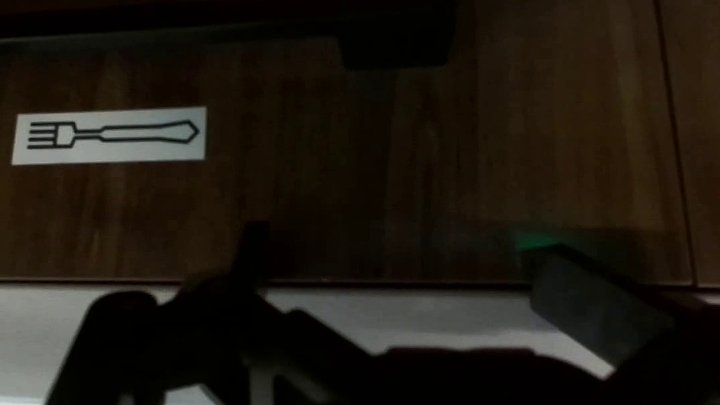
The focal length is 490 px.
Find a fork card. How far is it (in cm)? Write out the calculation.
Position in the image: (158, 134)
Edges: (14, 139), (205, 133)
Size in the image = √((205 − 14)² + (139 − 133)²) = 191 px
Real size ≈ 7.1 cm
Depth = focal length × real size ÷ size in the image = 490 × 7.1 ÷ 191 = 18.2 cm
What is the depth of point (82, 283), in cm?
16.5
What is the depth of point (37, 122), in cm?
17.8
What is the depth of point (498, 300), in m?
0.147
